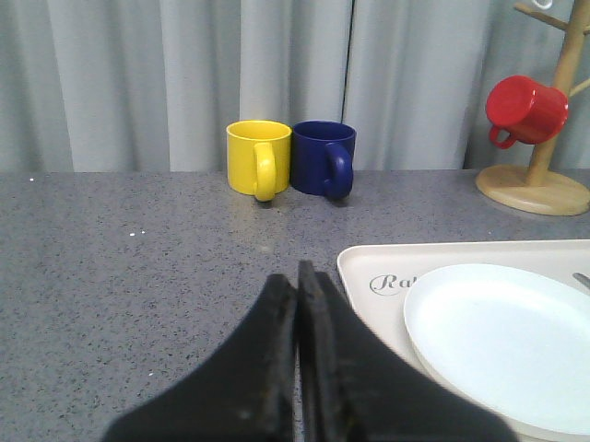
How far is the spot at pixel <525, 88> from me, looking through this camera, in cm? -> approximately 53.8 centimeters
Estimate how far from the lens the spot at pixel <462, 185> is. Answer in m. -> approximately 0.668 meters
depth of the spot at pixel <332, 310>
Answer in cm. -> approximately 9.5 centimeters
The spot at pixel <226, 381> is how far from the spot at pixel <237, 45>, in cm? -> approximately 61.4 centimeters
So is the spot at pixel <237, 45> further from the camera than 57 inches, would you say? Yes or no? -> no
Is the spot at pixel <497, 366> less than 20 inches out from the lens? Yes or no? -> yes
